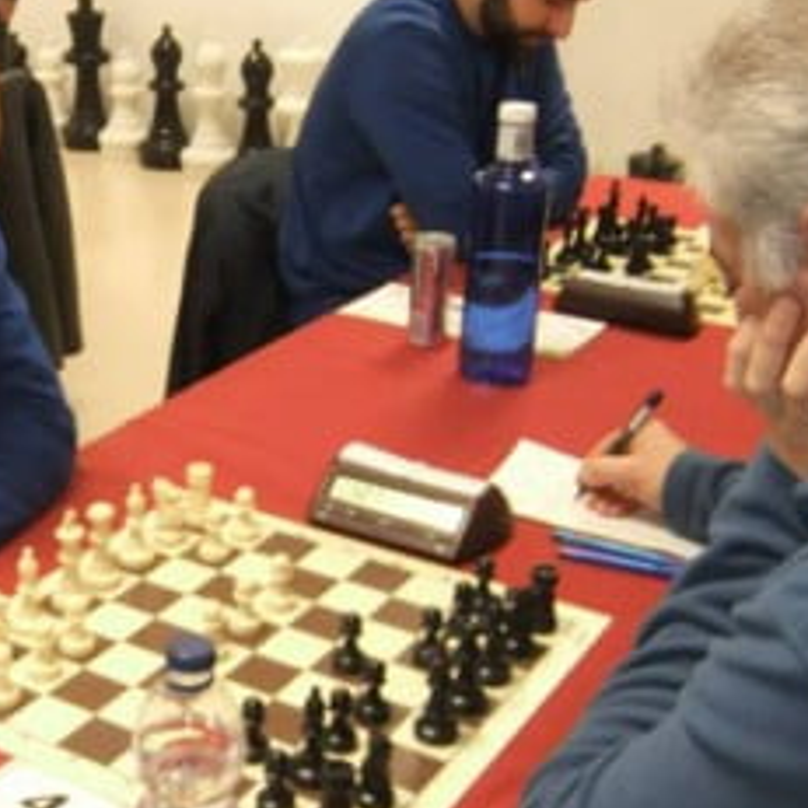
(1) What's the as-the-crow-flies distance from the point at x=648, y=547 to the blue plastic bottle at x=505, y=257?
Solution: 0.48 meters
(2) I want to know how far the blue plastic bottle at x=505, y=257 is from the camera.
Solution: 2.31 meters
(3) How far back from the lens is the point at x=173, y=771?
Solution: 1.56 meters
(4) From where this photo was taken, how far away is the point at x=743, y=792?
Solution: 1.36 meters
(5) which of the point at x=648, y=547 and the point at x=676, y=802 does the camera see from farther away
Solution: the point at x=648, y=547
